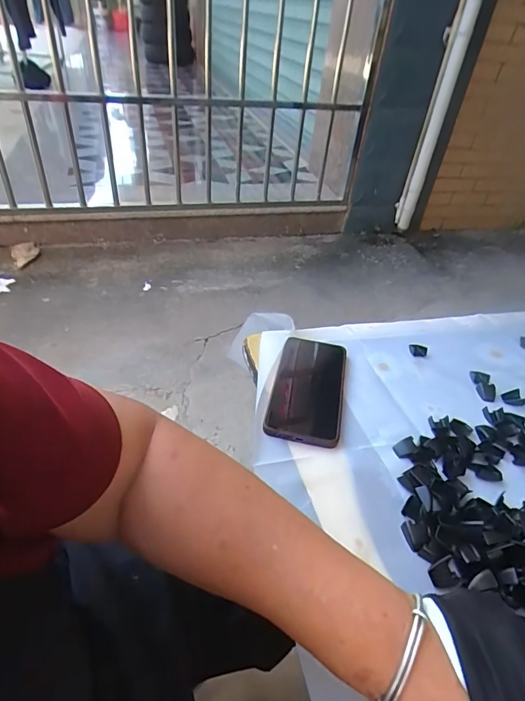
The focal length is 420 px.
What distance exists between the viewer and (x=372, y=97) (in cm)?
150.0

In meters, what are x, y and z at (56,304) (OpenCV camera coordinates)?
(-0.668, -0.150, 1.365)

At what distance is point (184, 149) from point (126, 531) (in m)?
2.189

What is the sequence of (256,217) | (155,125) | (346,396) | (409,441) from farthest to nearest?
(155,125) > (256,217) > (346,396) > (409,441)

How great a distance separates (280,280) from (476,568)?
4.385ft

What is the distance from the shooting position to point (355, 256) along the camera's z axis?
5.759 ft

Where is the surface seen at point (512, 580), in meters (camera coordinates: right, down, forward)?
(0.181, 0.167, 0.305)

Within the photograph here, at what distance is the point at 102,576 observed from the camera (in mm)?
351

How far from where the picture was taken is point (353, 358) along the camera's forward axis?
531mm

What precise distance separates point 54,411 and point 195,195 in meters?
1.697

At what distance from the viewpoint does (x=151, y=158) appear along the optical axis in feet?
6.955

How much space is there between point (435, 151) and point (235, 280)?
38.15 inches

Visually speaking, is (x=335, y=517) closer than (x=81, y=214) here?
Yes

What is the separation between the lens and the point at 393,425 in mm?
447

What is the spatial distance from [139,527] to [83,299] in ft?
4.141

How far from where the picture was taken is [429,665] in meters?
0.221

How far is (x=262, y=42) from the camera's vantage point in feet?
4.615

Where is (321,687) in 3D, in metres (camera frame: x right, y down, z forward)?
(0.038, 0.215, 0.268)

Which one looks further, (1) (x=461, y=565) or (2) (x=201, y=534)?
(1) (x=461, y=565)

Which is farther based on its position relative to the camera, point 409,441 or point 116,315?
point 116,315

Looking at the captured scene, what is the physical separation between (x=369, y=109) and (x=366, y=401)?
1.436 meters

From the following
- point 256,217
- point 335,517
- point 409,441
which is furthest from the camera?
point 256,217

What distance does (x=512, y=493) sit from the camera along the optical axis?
0.387 m
